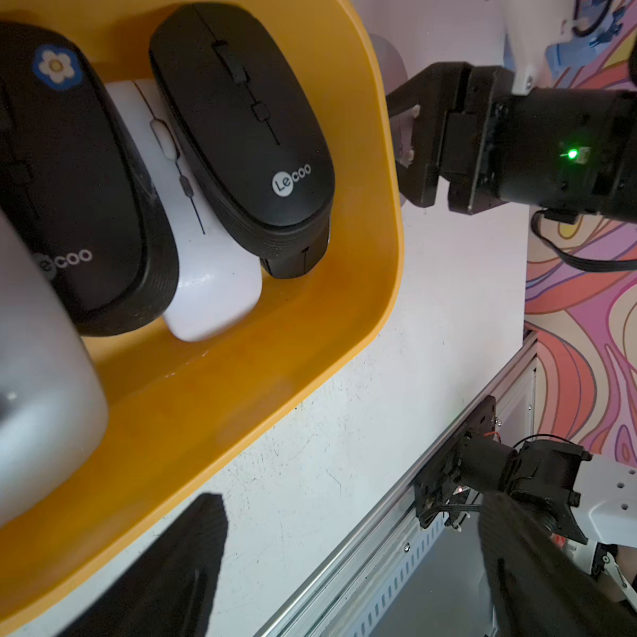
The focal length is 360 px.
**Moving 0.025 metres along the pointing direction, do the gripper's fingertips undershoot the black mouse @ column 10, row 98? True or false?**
true

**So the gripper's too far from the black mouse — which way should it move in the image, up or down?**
up

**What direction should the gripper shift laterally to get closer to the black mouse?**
left

